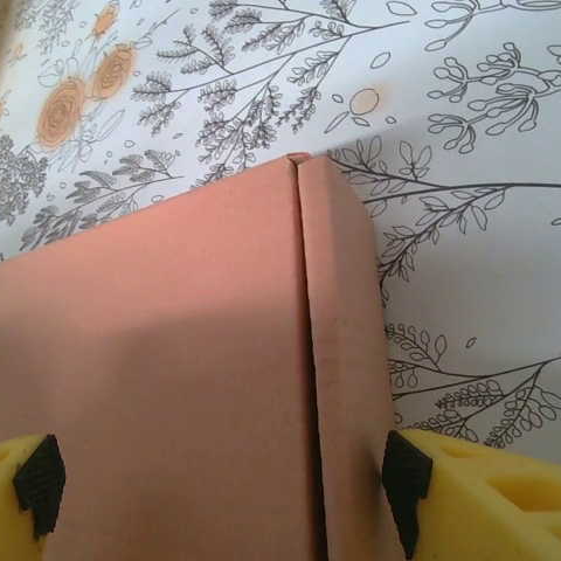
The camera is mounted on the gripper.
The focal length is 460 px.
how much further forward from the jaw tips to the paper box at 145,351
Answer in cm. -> Around 2.5 cm to go.
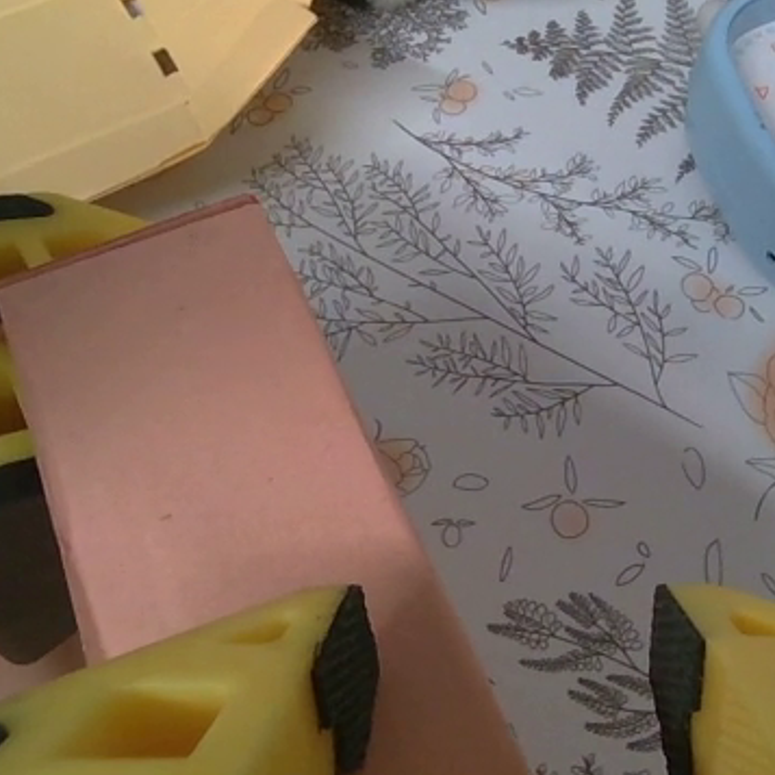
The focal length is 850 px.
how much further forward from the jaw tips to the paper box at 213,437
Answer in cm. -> Around 2.2 cm to go.
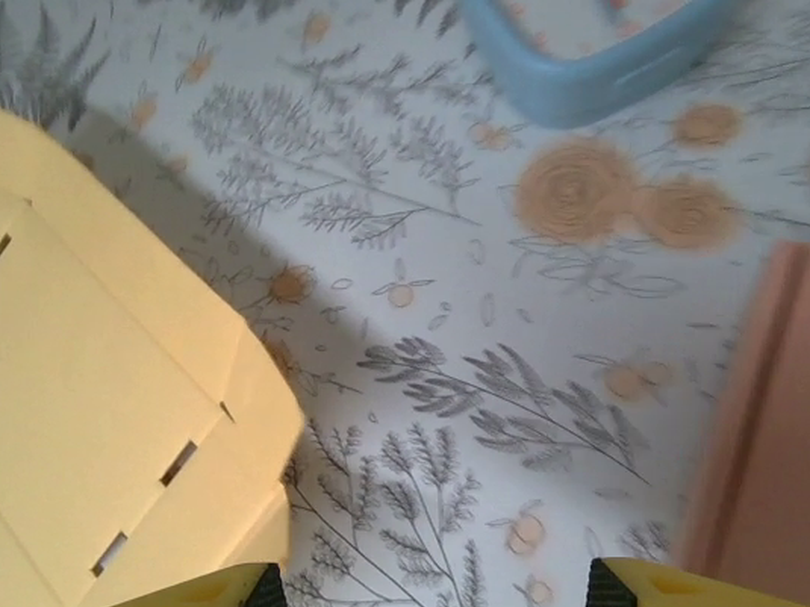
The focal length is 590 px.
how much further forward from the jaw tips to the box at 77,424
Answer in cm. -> Around 13.6 cm to go.
